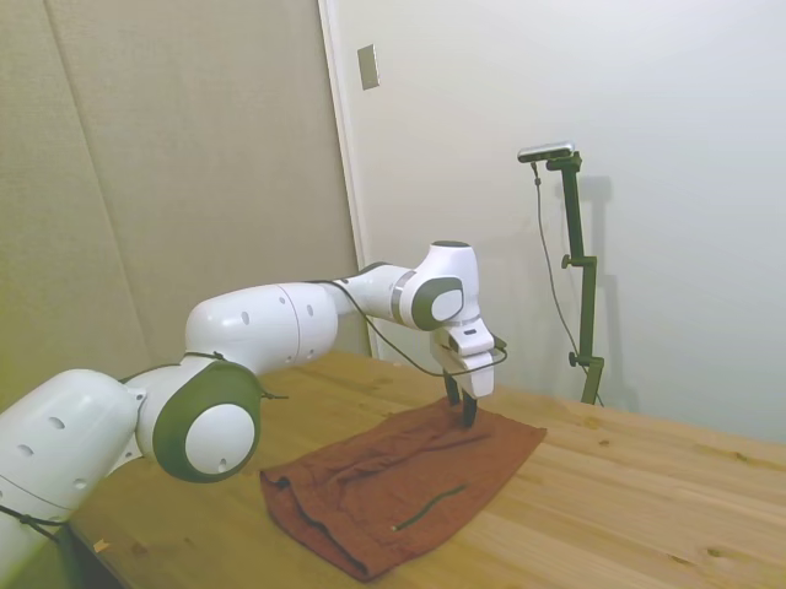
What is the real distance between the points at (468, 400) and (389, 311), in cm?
23.2
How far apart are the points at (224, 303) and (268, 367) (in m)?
0.089
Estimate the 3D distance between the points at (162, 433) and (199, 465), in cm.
4.6
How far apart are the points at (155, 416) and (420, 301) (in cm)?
39.4
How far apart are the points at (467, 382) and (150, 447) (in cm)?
50.7
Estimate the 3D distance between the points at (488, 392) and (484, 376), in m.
0.031
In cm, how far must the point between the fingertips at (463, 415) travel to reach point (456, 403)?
3.2
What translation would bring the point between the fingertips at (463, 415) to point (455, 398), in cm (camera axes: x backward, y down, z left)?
-1.9, -2.9, 1.4
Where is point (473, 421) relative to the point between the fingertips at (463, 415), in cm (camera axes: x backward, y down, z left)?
3.7, 0.2, -1.3
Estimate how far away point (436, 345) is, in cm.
94.6
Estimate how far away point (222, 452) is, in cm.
45.9
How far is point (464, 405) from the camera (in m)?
0.879
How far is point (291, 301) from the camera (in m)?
0.578
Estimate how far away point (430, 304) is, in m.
0.735
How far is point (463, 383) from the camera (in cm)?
84.2
